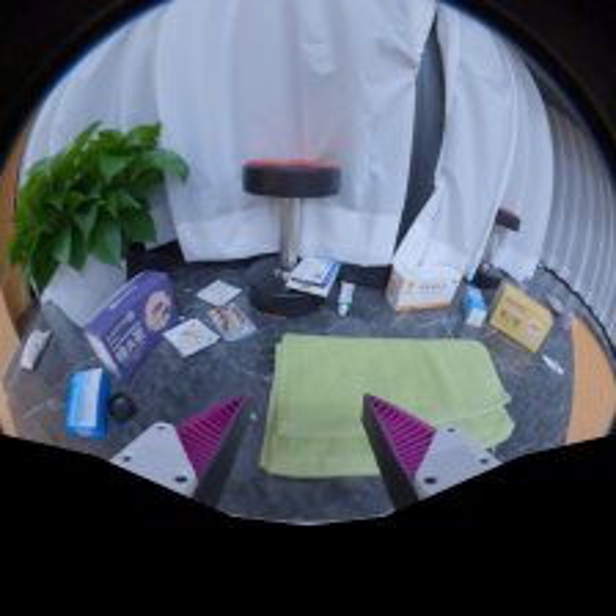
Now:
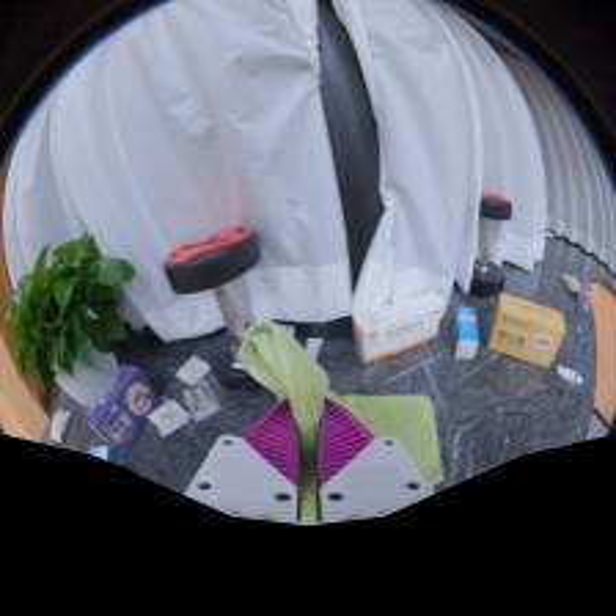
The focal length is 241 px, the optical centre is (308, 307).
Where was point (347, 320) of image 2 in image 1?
[387, 269]
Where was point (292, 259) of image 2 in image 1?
[355, 204]
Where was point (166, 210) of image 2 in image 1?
[251, 124]
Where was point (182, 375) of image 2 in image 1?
[205, 296]
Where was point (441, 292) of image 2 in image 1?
[458, 269]
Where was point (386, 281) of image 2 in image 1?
[422, 246]
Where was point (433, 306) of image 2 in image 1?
[453, 277]
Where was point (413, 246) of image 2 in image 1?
[448, 224]
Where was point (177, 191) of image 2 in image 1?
[271, 111]
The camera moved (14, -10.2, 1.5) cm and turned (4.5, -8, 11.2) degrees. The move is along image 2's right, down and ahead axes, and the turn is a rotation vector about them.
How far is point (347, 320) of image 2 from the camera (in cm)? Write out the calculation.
Same point in image 1: (387, 269)
Lens distortion: small
Without the rotation = (387, 269) rotated by (-4.5, 8, -11.2) degrees = (417, 268)
Shift in x = 417 - 347 = 70 px
Pixels from centre = 417 - 308 = 109 px
Depth = (focal length · move right - pixels from centre · move ahead) / shift = (241 · 14 - 109 · 1.5) / 70 = (3374 - 163.5) / 70 = 3210.5 / 70 = 45.9 cm
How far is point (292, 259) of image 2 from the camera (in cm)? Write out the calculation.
Same point in image 1: (355, 204)
Lens distortion: too large to triangulate
Depth ≈ 41.3 cm
